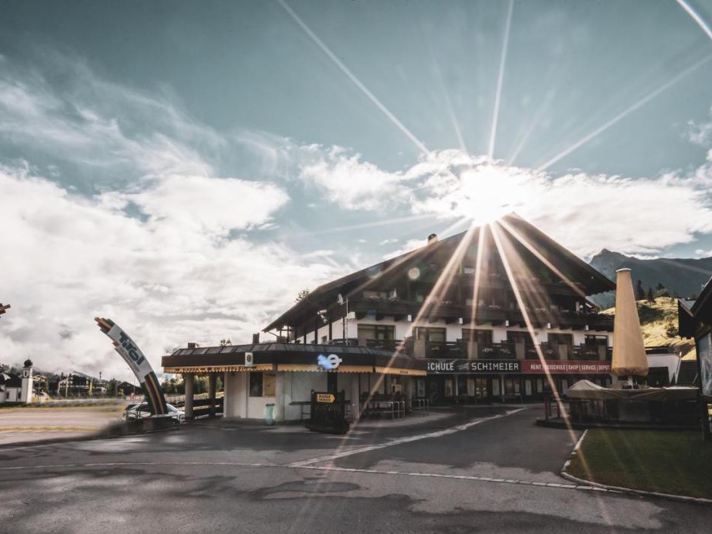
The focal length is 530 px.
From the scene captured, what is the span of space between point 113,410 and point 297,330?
2600 cm

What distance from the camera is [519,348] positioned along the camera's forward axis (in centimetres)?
4324

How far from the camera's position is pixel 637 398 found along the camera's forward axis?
19.3 m

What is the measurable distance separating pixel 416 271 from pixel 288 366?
21053 mm

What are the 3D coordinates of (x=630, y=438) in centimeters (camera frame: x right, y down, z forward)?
(868, 542, 1660)

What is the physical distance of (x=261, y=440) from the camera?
18.3 meters

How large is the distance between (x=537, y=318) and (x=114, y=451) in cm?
4006

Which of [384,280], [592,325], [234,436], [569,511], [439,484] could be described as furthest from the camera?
[592,325]

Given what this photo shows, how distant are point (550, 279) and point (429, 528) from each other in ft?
155

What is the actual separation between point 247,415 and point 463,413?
12.7 m

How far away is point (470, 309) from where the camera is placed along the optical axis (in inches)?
1732

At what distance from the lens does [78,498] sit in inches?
365

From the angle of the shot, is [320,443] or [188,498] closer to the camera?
[188,498]

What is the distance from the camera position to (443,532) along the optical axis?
23.6ft

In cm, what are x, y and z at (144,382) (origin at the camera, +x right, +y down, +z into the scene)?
(-895, 492, 2239)

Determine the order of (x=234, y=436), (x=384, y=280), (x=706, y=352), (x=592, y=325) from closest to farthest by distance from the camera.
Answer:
(x=706, y=352)
(x=234, y=436)
(x=384, y=280)
(x=592, y=325)

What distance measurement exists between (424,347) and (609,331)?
2309 centimetres

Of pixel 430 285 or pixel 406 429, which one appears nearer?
pixel 406 429

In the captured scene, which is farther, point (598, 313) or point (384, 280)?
point (598, 313)

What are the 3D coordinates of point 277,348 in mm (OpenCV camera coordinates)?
(-3660, 3813, 24713)

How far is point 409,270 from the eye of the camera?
4328 centimetres

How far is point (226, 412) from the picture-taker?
28.4 meters

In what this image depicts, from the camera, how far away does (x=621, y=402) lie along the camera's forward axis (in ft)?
67.2
